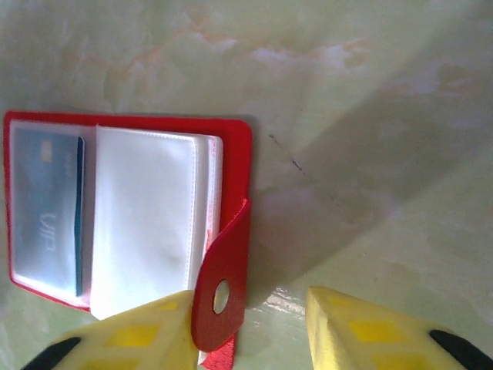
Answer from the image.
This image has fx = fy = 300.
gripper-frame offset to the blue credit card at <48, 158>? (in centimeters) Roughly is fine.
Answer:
Left: 10 centimeters, up: 2 centimeters and forward: 7 centimeters
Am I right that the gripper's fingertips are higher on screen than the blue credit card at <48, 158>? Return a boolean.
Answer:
False
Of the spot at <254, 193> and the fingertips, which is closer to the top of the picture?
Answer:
The spot at <254, 193>
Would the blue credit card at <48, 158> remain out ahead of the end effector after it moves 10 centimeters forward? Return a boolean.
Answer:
False
